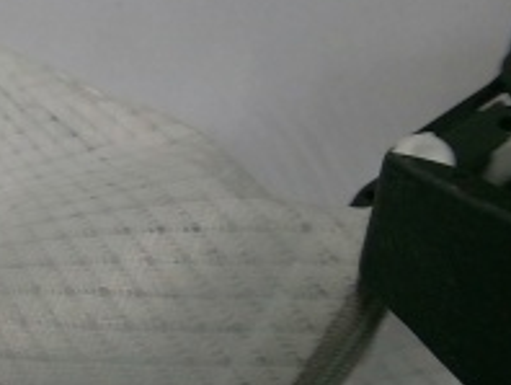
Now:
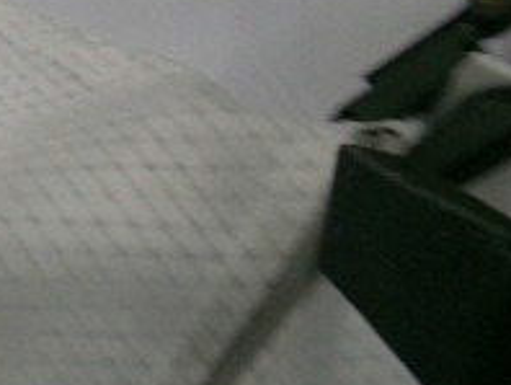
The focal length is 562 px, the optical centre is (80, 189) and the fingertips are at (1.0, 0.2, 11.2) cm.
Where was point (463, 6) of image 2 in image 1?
[499, 76]
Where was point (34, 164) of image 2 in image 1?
[35, 228]
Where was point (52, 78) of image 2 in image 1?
[52, 135]
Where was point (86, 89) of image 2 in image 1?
[87, 147]
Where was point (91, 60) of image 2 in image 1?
[92, 116]
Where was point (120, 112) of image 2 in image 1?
[124, 173]
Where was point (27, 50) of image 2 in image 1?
[25, 103]
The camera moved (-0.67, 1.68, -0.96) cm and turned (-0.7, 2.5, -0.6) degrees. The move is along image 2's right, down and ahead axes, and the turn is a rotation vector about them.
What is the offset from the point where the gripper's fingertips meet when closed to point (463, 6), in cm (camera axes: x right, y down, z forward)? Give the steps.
Same point in image 1: (499, 76)
Lens distortion: small
With the camera's turn undone = (499, 76) rotated by (0.7, -2.5, 0.6) degrees = (464, 77)
Disparity in y = 77 - 6 = 71 px
Pixels from centre = 77 - 189 = -112 px
Depth = (focal length * move down - pixels from centre * move ahead) / disparity = (562 * 1.68 - (-112) * (-0.96)) / 71 = (944.16 - 107.52) / 71 = 836.64 / 71 = 11.8 cm
Right of the camera = (x - centre x) * depth / focal length = (463 - 80) * 11.8 / 562 = 8.0 cm
Down from the camera = (y - centre y) * depth / focal length = (6 - 189) * 11.8 / 562 = -3.8 cm
From the fingertips = (right, down, depth) - fingertips = (8.0, -3.8, 11.8) - (1.0, 0.2, 11.2) = (7.0, -4.0, 0.6) cm
Between the fingers? no
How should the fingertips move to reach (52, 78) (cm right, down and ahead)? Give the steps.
Same point in image 1: (52, 135)
Lens distortion: small
With the camera's turn undone = (52, 135) rotated by (0.7, -2.5, 0.6) degrees = (28, 127)
Disparity in y = 127 - 78 = 49 px
Pixels from centre = 127 - 189 = -62 px
Depth = (focal length * move down - pixels from centre * move ahead) / disparity = (562 * 1.68 - (-62) * (-0.96)) / 49 = (944.16 - 59.52) / 49 = 884.64 / 49 = 18.1 cm
Right of the camera = (x - centre x) * depth / focal length = (52 - 80) * 18.1 / 562 = -0.9 cm
Down from the camera = (y - centre y) * depth / focal length = (78 - 189) * 18.1 / 562 = -3.6 cm
From the fingertips = (right, down, depth) - fingertips = (-0.9, -3.6, 18.1) - (1.0, 0.2, 11.2) = (-1.9, -3.8, 6.9) cm
Between the fingers? no
